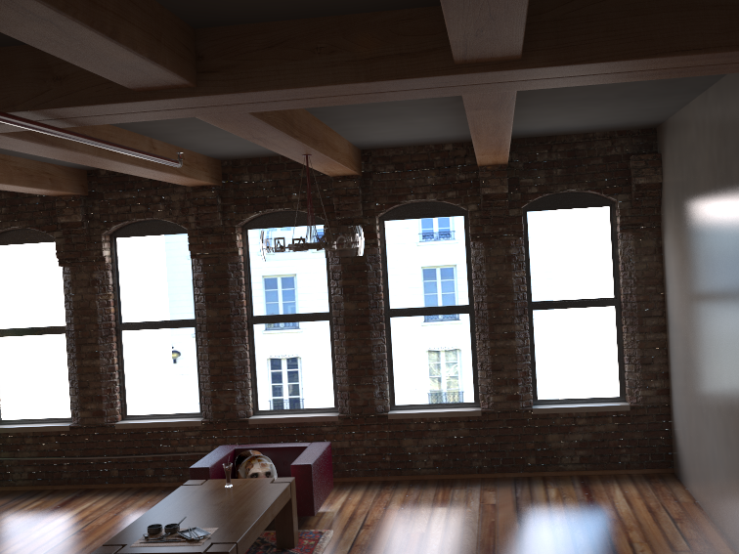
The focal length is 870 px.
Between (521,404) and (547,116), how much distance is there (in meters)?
3.01

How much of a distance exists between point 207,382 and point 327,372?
127 cm

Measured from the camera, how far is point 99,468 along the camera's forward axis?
9351 mm

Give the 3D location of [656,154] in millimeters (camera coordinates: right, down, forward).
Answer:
(2739, -1167, 8195)

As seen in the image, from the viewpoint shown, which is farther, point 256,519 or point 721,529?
point 721,529

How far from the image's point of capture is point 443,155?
866 cm

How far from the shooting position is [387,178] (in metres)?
8.75

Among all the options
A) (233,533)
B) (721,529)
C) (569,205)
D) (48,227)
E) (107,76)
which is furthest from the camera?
(48,227)

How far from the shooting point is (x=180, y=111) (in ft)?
14.3

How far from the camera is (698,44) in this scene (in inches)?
144

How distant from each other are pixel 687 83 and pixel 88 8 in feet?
14.7

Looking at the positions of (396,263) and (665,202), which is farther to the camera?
(396,263)

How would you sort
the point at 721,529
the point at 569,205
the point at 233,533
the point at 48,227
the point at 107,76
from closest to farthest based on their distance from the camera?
the point at 107,76
the point at 233,533
the point at 721,529
the point at 569,205
the point at 48,227

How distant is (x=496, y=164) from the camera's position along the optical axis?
8.39 m

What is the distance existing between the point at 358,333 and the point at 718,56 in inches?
223

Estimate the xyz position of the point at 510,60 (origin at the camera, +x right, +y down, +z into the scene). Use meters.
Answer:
(0.62, -0.95, 3.76)

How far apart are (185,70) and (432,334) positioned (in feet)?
18.2

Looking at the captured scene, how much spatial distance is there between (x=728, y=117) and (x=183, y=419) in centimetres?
619

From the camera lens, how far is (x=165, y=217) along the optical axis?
9.11m

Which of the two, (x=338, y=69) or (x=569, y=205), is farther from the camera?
(x=569, y=205)

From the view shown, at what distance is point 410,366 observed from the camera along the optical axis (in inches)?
354

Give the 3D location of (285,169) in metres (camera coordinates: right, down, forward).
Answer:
(-0.86, -1.10, 8.91)

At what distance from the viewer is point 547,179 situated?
8523 mm
